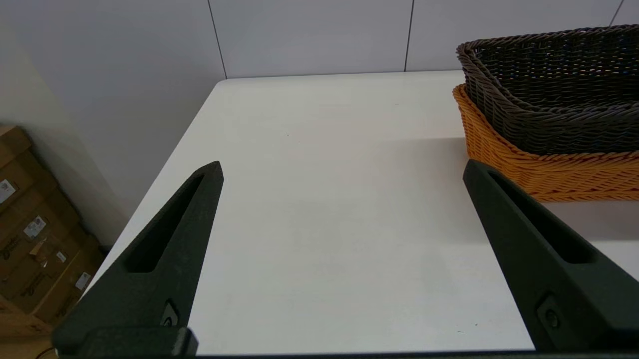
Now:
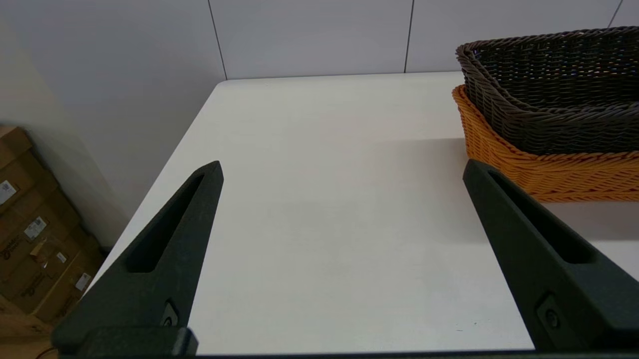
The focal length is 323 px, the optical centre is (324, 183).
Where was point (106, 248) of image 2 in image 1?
[105, 247]
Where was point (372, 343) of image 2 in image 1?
[372, 344]
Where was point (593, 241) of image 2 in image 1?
[593, 241]
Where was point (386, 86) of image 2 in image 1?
[386, 85]
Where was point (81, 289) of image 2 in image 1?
[80, 288]
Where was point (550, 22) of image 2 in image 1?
[551, 21]
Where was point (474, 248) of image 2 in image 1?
[475, 248]
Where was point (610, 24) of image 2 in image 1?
[611, 22]
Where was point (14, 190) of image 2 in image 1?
[13, 190]
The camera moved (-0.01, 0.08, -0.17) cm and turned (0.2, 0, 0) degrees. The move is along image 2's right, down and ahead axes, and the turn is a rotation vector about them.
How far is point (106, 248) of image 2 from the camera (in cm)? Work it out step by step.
In image 1: (105, 247)
Lens distortion: small
Corrected for the turn = (105, 247) rotated by (-0.2, 0, 0) degrees = (105, 248)
Disparity in x = 105 - 106 = -1 px, too small to triangulate
Depth by eye ≈ 105.6 cm
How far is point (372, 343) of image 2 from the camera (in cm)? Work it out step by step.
In image 1: (372, 344)
Lens distortion: small
Corrected for the turn = (372, 344) rotated by (-0.2, 0, 0) degrees = (372, 345)
Disparity in y = 345 - 343 = 2 px, too small to triangulate
Depth by eye ≈ 27.1 cm
